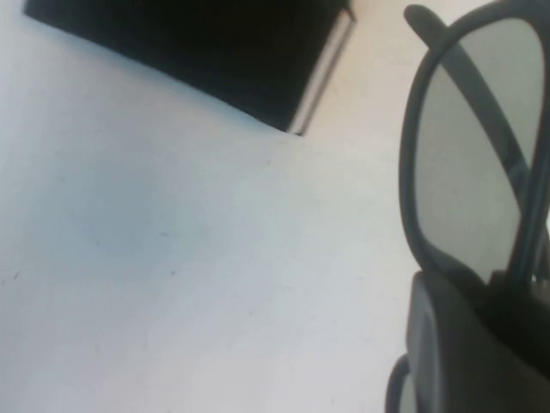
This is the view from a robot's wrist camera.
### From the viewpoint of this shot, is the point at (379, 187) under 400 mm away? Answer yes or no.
Yes.

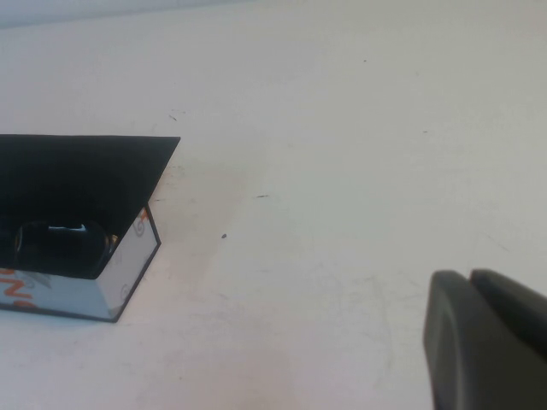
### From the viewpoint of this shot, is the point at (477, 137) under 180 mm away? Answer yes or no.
No.

